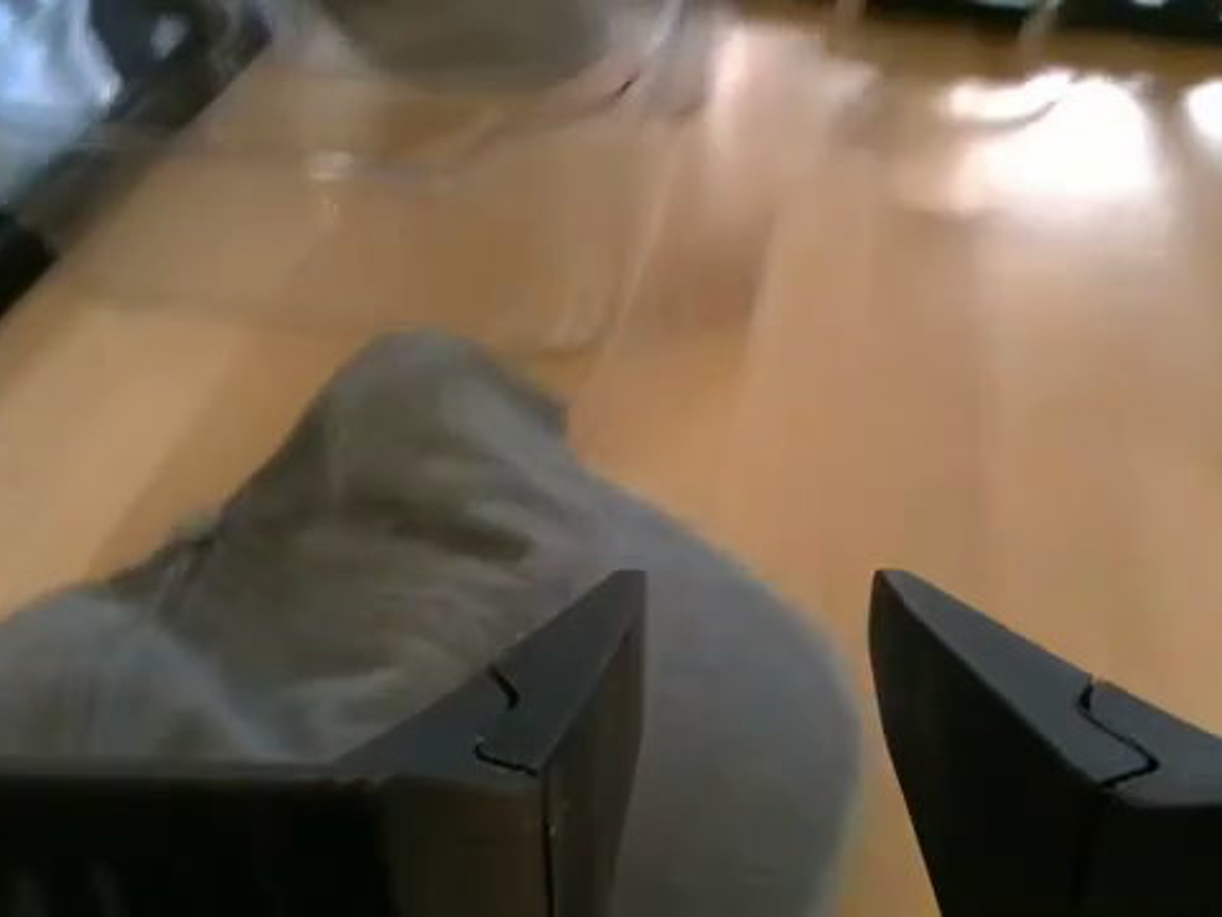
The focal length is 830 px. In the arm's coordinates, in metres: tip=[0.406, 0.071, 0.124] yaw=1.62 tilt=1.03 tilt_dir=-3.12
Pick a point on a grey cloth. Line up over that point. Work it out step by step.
Grey cloth: pixel (423, 526)
Going straight down, the gripper lands at: (690, 837)
Error right in the picture ≈ -0.073 m
Error up in the picture ≈ 0.074 m
Picture right, in the arm's axes = (cos(yaw), sin(yaw)) = (cos(1.62), sin(1.62)) = (-0.049, 0.999)
Picture up, in the arm's axes = (-sin(yaw), cos(yaw)) = (-0.999, -0.049)
Move = error right × picture right + error up × picture up = -0.073 × (-0.049, 0.999) + 0.074 × (-0.999, -0.049) = (-0.070, -0.077) m
Goal = tip + move = (0.406, 0.071) + (-0.070, -0.077) = (0.336, -0.006) m
Length of the move = √((-0.070)² + (-0.077)²) = 0.104 m
Lined up before the move (within 0.02 m)? 0.104 ≥ 0.02, so no
